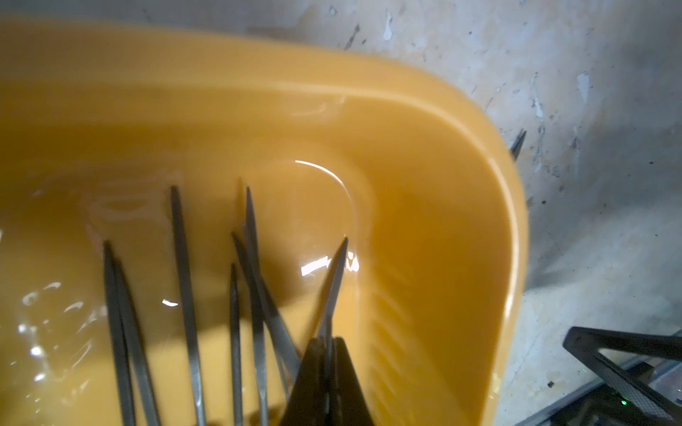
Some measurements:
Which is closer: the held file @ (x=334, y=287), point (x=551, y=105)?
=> the held file @ (x=334, y=287)
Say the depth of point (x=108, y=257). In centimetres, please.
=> 8.6 cm
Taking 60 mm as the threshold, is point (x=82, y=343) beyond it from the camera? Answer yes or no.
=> yes
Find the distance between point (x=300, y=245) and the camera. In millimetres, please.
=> 110 mm
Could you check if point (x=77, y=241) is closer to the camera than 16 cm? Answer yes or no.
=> yes
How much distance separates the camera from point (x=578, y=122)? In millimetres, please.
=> 160 mm
